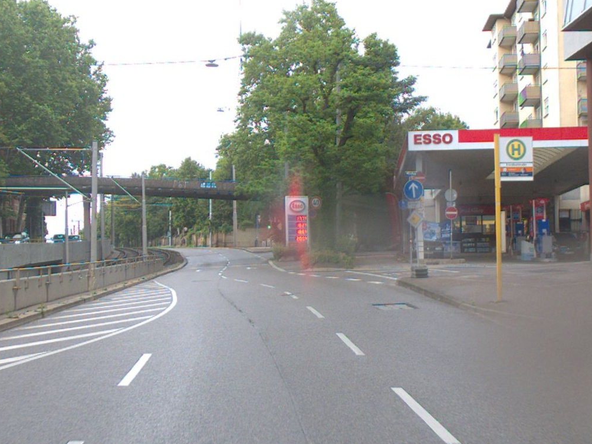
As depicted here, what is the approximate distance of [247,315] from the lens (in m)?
19.6

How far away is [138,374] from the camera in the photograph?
36.4 feet

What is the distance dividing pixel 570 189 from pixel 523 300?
59.0m

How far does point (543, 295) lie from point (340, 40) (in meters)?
32.1

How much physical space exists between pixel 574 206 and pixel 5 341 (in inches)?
2622

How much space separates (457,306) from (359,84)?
27.0 meters

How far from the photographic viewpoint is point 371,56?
47669 millimetres

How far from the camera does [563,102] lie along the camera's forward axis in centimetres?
7647

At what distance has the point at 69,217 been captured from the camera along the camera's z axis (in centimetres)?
7073

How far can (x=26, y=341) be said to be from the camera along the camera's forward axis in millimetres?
15144

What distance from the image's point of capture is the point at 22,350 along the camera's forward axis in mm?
13620

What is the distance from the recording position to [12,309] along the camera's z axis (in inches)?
739

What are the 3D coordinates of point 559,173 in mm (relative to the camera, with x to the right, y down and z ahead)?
(17343, -3067, 63070)

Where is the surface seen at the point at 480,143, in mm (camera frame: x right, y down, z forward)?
(9267, -3765, 48196)

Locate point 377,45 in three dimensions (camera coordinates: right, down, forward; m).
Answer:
(4.05, -8.30, 47.43)

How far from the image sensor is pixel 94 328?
17133 mm
